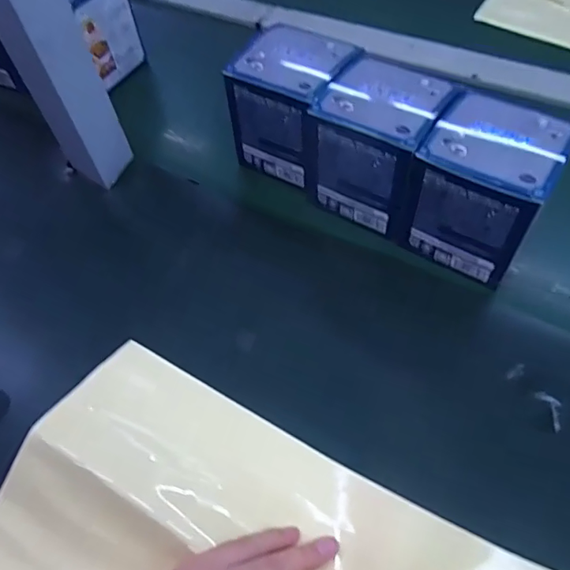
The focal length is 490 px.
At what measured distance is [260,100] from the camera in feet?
1.239

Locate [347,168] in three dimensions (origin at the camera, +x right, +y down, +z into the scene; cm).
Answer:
(4.6, -8.5, 36.2)

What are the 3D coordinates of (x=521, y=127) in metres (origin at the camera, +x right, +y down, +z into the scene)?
(0.150, -0.100, 0.313)

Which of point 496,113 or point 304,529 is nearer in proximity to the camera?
point 304,529

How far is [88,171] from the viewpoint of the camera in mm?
418

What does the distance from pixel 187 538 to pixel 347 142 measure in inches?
10.33

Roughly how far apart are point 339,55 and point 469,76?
0.193 meters

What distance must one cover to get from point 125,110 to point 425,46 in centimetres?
33.4

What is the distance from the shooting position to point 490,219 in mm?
311

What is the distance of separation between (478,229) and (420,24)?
91.8 cm

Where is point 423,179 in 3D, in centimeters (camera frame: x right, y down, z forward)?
(9.0, -6.9, 32.2)

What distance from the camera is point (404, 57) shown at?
52.1 cm

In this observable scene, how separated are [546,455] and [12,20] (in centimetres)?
43.2

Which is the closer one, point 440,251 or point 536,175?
point 536,175

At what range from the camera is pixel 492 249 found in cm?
32.9

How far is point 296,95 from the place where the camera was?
0.352 meters

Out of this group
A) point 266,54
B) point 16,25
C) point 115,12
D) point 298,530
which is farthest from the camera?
point 115,12

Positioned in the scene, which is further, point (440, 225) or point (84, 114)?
point (84, 114)

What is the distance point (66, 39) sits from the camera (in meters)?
0.347

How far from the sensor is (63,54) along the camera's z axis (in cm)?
34.9

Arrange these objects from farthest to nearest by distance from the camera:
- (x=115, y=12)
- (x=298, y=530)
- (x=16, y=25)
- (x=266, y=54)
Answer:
(x=115, y=12) > (x=266, y=54) > (x=16, y=25) > (x=298, y=530)

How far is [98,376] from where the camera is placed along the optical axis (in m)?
0.319

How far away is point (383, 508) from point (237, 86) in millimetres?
310
